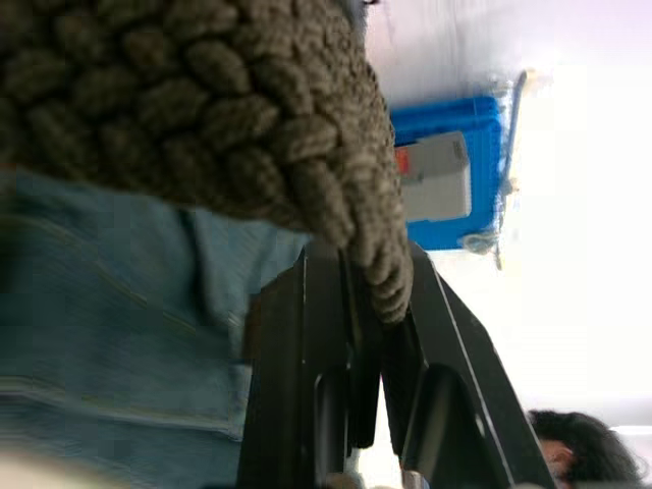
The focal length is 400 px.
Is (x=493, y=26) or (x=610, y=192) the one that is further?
(x=610, y=192)

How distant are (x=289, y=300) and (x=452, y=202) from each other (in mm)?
672

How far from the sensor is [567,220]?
2.972 ft

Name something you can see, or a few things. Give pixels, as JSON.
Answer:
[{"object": "brown braid", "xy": [255, 133]}]

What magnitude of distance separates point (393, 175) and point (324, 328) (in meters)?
0.026

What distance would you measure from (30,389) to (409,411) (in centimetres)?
13.4

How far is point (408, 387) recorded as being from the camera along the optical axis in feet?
0.200

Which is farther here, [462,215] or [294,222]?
[462,215]

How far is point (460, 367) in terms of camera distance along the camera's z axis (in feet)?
0.190

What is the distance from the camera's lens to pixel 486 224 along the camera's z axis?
0.888 metres

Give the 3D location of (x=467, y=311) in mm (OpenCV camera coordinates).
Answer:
(24, 12, 67)

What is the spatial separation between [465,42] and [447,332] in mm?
692

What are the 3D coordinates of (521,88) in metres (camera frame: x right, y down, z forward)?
(0.325, -0.256, 0.652)

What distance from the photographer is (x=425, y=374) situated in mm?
58

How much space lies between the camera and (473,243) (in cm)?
96.3

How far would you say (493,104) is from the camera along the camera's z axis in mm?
642

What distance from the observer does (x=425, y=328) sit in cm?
6.2

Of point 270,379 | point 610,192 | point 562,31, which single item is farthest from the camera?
point 610,192
